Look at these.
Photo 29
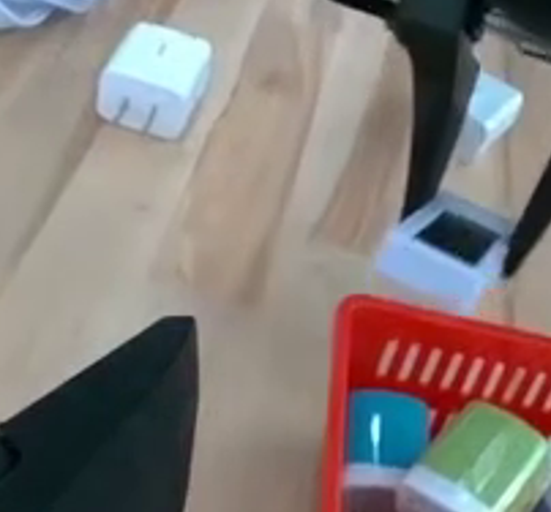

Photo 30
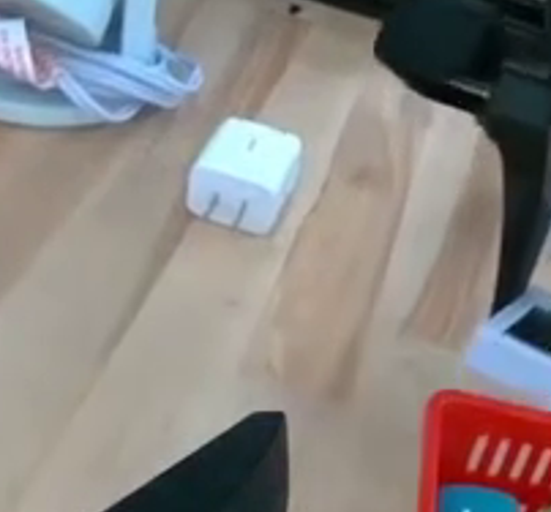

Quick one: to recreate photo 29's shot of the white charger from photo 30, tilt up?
no

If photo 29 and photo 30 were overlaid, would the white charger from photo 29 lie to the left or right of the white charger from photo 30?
left

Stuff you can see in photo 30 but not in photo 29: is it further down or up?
up

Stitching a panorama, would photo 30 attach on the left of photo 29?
yes

